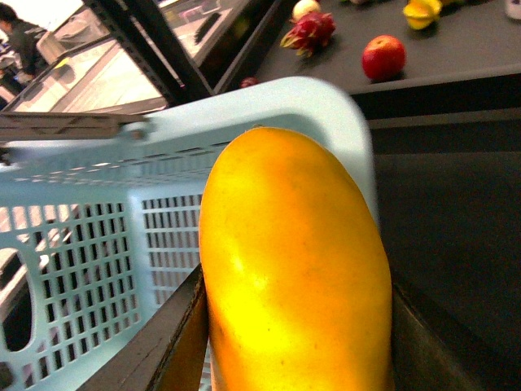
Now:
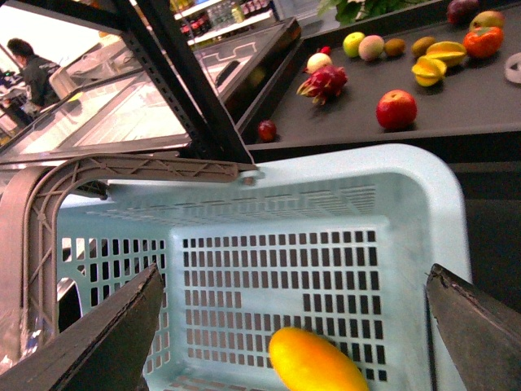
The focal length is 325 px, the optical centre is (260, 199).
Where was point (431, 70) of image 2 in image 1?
[423, 10]
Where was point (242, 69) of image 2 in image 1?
[223, 21]
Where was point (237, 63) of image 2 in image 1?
[218, 15]
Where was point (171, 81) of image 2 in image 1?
[136, 38]
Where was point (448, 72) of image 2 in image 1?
[443, 11]
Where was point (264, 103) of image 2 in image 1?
[247, 58]
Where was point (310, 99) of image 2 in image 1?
[294, 52]
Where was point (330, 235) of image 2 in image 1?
hidden
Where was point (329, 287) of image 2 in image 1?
hidden
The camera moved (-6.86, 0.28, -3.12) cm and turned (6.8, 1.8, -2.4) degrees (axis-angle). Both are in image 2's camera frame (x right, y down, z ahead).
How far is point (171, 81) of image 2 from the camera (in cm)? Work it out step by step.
In image 1: (136, 38)
Lens distortion: small
Corrected for the turn = (136, 38) rotated by (-6.8, -1.8, 2.4) degrees = (137, 77)
Parallax in x = 137 - 171 = -34 px
Pixels from centre = 137 - 260 = -123 px
Depth = (focal length × move right - pixels from centre × move ahead) / parallax = (325 × (-6.86) - (-123) × (-3.12)) / (-34) = (-2229.5 - 383.76) / (-34) = -2613.26 / (-34) = 76.9 cm
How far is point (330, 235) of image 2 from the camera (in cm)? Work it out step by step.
In image 1: hidden, so can't triangulate
Depth by eye ≈ 39.2 cm
